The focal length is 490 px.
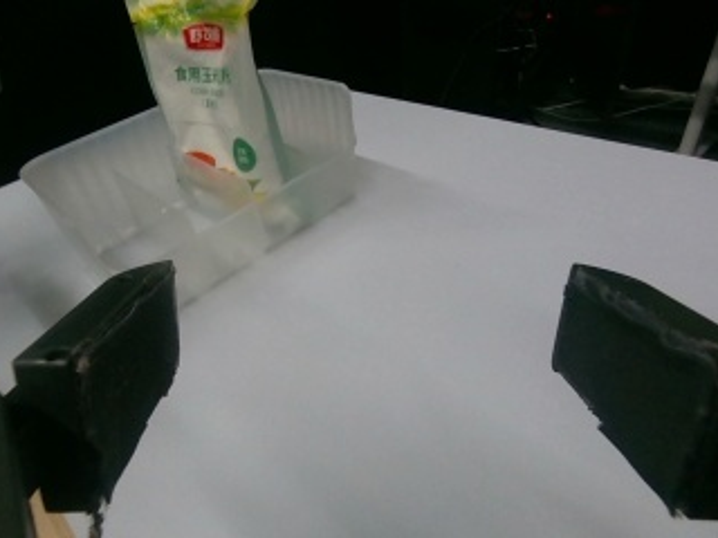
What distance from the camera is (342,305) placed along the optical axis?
13.06 inches

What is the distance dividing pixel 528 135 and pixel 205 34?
1.050ft

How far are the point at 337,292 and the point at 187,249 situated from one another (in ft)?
0.351

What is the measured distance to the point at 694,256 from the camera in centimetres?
34.1

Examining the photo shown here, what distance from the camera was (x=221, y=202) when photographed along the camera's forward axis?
1.278 ft

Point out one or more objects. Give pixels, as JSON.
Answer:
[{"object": "clear plastic tray", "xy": [122, 191]}]

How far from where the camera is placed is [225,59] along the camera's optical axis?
33.6 cm

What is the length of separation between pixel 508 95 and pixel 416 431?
1835 millimetres

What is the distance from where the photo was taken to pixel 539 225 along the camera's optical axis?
0.382 meters

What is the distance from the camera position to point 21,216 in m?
0.471

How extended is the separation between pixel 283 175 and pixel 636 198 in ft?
0.906

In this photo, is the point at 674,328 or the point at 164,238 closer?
the point at 674,328

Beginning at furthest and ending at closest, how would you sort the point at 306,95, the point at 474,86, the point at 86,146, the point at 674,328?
the point at 474,86, the point at 306,95, the point at 86,146, the point at 674,328

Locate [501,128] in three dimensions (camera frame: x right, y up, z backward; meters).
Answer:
(0.145, 0.144, -0.514)

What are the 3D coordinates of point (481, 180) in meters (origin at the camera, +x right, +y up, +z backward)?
(0.106, 0.078, -0.438)

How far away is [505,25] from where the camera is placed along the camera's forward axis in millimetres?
1725

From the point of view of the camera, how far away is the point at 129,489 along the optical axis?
0.240 meters

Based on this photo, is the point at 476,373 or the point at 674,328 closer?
the point at 674,328
